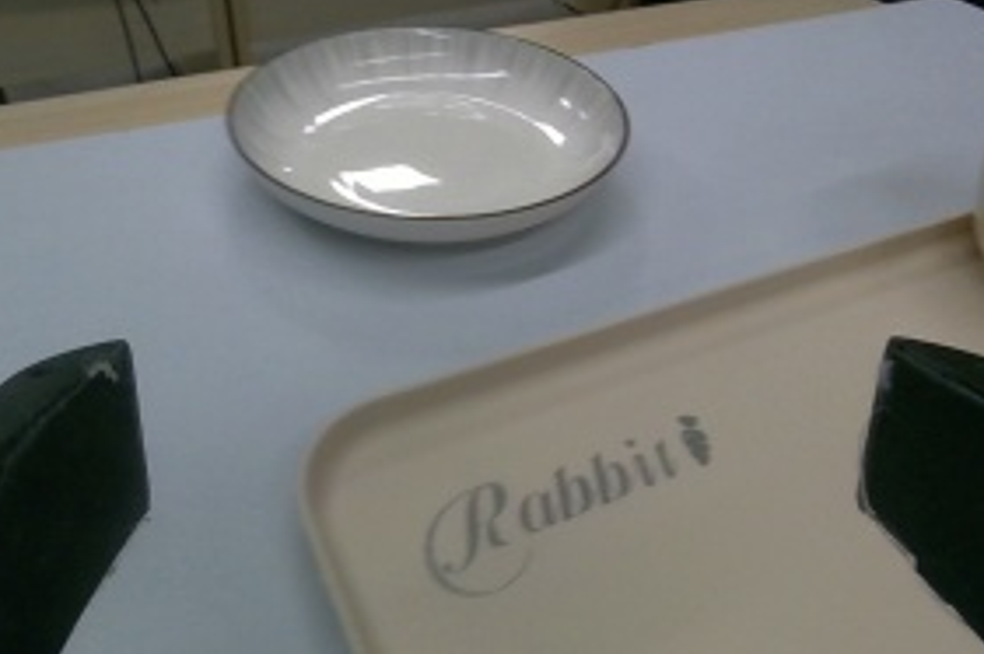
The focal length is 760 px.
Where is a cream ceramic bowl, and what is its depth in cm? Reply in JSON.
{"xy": [432, 134], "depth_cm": 37.9}
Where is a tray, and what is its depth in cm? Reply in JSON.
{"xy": [611, 568], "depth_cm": 21.2}
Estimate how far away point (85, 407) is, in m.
0.078
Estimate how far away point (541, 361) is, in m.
0.260
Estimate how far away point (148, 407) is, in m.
0.254
